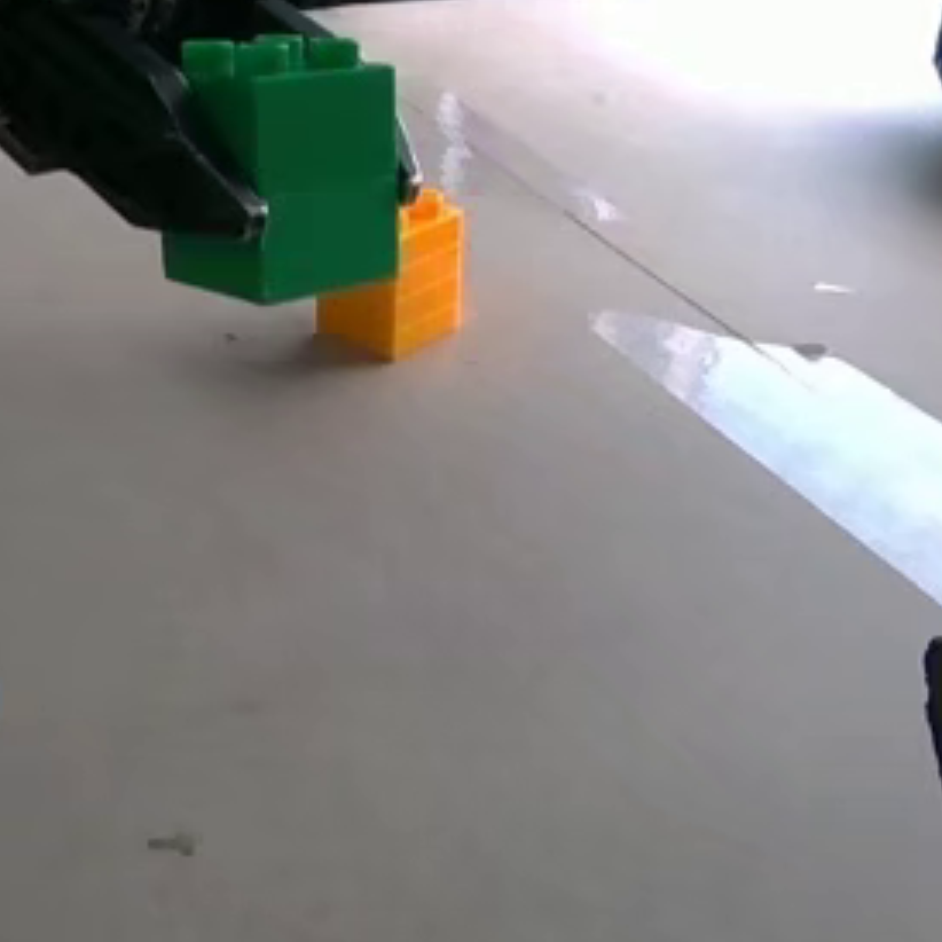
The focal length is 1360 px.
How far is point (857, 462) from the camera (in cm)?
34.3
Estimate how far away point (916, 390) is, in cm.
37.5
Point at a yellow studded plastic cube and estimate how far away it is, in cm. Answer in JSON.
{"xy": [386, 318], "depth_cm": 38.8}
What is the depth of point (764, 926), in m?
0.222
